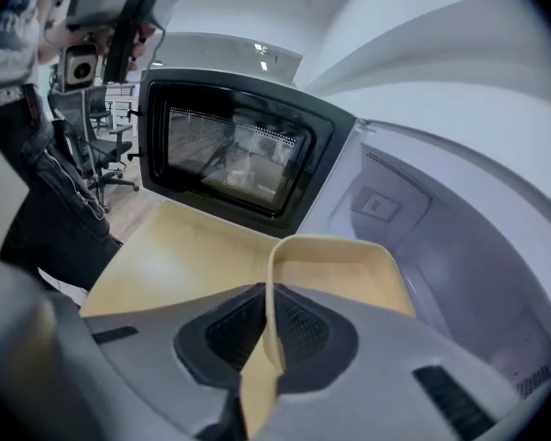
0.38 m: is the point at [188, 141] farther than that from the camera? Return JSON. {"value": false}
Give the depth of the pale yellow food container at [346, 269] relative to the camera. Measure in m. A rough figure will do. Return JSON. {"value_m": 0.16}
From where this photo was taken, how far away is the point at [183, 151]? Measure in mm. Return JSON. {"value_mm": 217}
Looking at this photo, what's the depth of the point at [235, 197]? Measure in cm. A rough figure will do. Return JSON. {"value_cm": 26}
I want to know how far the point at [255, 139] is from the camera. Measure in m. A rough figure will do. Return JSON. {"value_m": 0.20}
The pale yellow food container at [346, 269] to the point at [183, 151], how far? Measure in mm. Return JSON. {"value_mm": 310}
